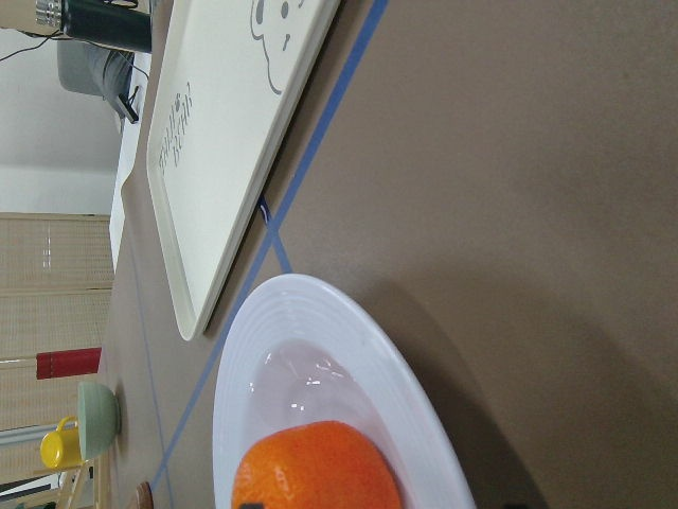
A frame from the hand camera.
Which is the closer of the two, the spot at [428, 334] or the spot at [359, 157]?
The spot at [428, 334].
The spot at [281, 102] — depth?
The depth is 26.3cm.
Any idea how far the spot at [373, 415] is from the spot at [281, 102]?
Around 16.6cm.
